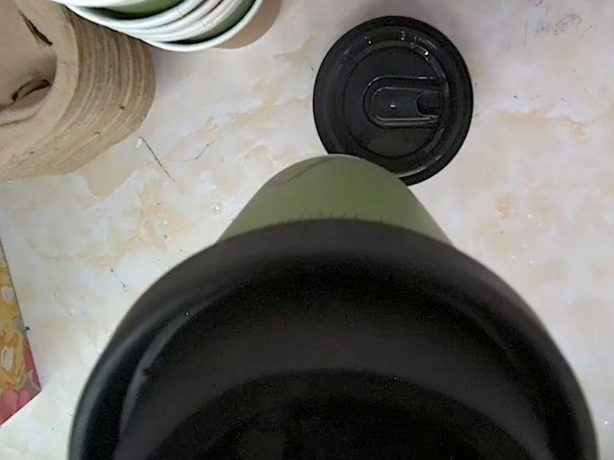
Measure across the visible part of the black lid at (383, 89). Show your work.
Actual size: about 8.9 cm
Edge pixels: (322, 64), (469, 125)
Size in the image = sqrt((469 - 322)^2 + (125 - 64)^2) = 159 px
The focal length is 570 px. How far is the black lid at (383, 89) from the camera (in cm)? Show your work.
Depth = focal length * actual size / size in the image = 570 * 8.9 / 159 = 31.9 cm
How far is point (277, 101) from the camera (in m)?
0.364
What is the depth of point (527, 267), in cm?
35.6
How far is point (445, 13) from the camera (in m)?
0.351
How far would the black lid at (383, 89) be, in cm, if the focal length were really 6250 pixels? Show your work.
Depth = focal length * actual size / size in the image = 6250 * 8.9 / 159 = 349.8 cm
